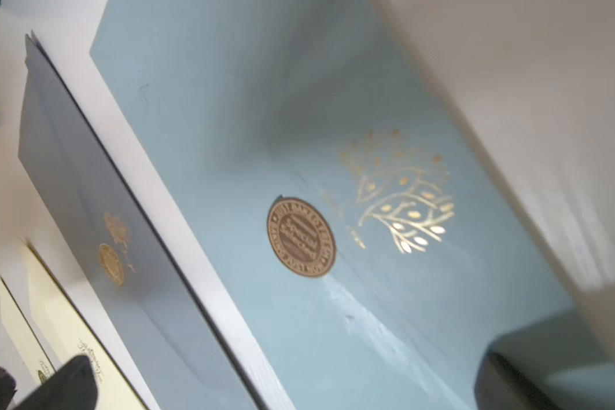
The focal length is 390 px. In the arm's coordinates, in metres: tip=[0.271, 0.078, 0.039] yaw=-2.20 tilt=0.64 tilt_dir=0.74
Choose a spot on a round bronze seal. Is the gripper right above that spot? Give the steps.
Round bronze seal: pixel (299, 234)
Spot straight below the gripper: (351, 298)
Error right in the image ≈ -0.019 m
Error up in the image ≈ 0.014 m
Image right, in the arm's axes = (cos(yaw), sin(yaw)) = (cos(-2.20), sin(-2.20)) = (-0.589, -0.808)
Image up, in the arm's axes = (-sin(yaw), cos(yaw)) = (0.808, -0.589)
Move = error right × image right + error up × image up = -0.019 × (-0.589, -0.808) + 0.014 × (0.808, -0.589) = (0.023, 0.007) m
Goal = tip + move = (0.271, 0.078) + (0.023, 0.007) = (0.294, 0.085) m
Distance to move = √(0.023² + 0.007²) = 0.024 m
Lined up (within 0.02 m)? 0.024 ≥ 0.02, so no
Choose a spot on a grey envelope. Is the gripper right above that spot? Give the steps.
Grey envelope: pixel (180, 358)
Spot straight below the gripper: (351, 298)
Error right in the image ≈ -0.098 m
Error up in the image ≈ -0.085 m
Image right, in the arm's axes = (cos(yaw), sin(yaw)) = (cos(-2.20), sin(-2.20)) = (-0.589, -0.808)
Image up, in the arm's axes = (-sin(yaw), cos(yaw)) = (0.808, -0.589)
Move = error right × image right + error up × image up = -0.098 × (-0.589, -0.808) + (-0.085) × (0.808, -0.589) = (-0.011, 0.129) m
Goal = tip + move = (0.271, 0.078) + (-0.011, 0.129) = (0.260, 0.207) m
Distance to move = √((-0.011)² + 0.129²) = 0.129 m
Lined up (within 0.02 m)? 0.129 ≥ 0.02, so no
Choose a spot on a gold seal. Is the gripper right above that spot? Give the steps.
Gold seal: pixel (111, 261)
Spot straight below the gripper: (351, 298)
Error right in the image ≈ -0.156 m
Error up in the image ≈ -0.052 m (measured parallel to the ground, though from here the point appears above the landing spot)
Image right, in the arm's axes = (cos(yaw), sin(yaw)) = (cos(-2.20), sin(-2.20)) = (-0.589, -0.808)
Image up, in the arm's axes = (-sin(yaw), cos(yaw)) = (0.808, -0.589)
Move = error right × image right + error up × image up = -0.156 × (-0.589, -0.808) + (-0.052) × (0.808, -0.589) = (0.050, 0.157) m
Goal = tip + move = (0.271, 0.078) + (0.050, 0.157) = (0.321, 0.235) m
Distance to move = √(0.050² + 0.157²) = 0.165 m
Lined up (within 0.02 m)? 0.165 ≥ 0.02, so no
